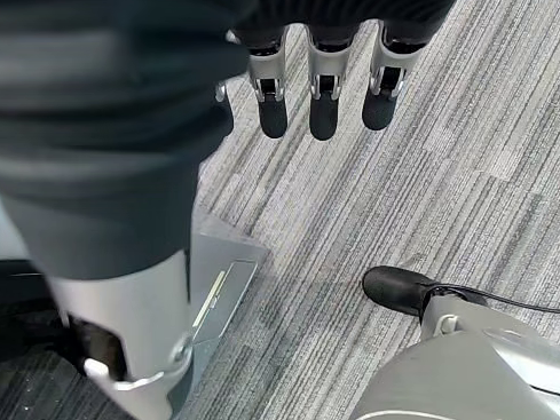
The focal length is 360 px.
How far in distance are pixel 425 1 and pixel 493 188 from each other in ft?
1.875

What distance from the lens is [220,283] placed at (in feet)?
1.702

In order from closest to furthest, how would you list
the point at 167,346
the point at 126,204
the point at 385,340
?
1. the point at 126,204
2. the point at 167,346
3. the point at 385,340

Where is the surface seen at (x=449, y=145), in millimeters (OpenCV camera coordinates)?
(278, -106, 586)

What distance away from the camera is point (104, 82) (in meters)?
0.047

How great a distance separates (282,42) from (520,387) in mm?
183

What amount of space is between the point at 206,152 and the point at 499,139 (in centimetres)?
63.4

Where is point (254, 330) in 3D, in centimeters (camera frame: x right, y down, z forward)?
(-4.3, 20.3, 60.8)

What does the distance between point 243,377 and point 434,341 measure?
0.454m

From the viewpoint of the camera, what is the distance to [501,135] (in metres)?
0.574

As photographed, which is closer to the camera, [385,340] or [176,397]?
[176,397]

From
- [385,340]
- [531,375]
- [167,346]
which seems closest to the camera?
[167,346]

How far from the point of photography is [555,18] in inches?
23.01

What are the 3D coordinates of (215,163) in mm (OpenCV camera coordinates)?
(-117, -86, 666)

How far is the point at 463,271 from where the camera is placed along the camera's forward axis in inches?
21.78

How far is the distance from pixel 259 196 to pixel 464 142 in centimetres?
35.3

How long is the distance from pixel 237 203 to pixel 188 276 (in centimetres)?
56.8

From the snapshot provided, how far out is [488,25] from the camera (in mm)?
604

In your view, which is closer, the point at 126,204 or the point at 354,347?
the point at 126,204

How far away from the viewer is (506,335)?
10.64 inches

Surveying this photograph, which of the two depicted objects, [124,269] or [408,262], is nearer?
[124,269]

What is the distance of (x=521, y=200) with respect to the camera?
55.6cm

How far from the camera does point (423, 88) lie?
23.88 inches
